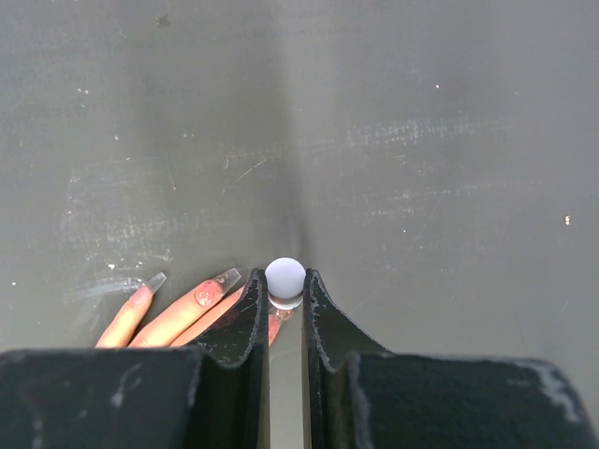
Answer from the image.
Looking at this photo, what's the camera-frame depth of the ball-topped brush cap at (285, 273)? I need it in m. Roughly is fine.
0.13
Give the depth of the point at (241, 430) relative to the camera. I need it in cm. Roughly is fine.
6
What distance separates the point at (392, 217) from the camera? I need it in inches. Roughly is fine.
7
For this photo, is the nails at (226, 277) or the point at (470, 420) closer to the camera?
point at (470, 420)
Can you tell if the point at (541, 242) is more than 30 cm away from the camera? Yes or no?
no
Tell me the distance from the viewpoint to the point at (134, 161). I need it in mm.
171
